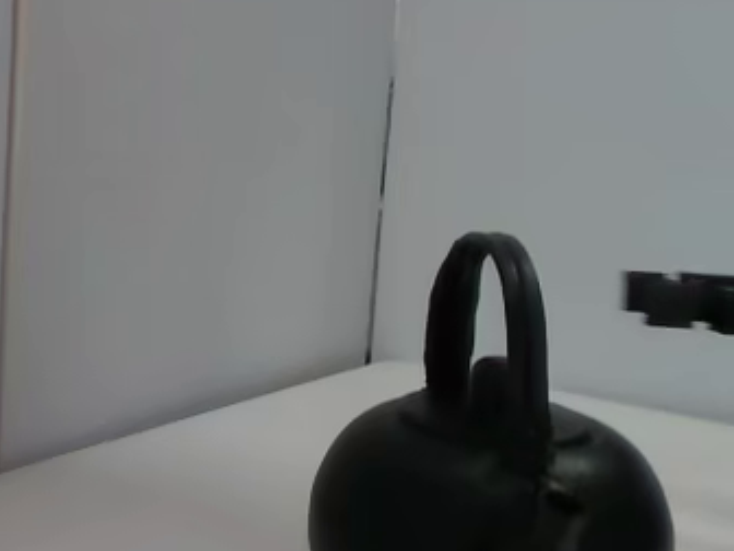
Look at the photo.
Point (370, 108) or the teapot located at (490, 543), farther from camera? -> point (370, 108)
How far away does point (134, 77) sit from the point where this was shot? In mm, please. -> 726 millimetres
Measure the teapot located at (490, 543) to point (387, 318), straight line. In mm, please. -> 568 millimetres
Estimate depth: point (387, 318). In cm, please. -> 102.9 centimetres
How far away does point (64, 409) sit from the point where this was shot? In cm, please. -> 71.4 centimetres
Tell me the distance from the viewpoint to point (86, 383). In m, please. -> 0.728 metres
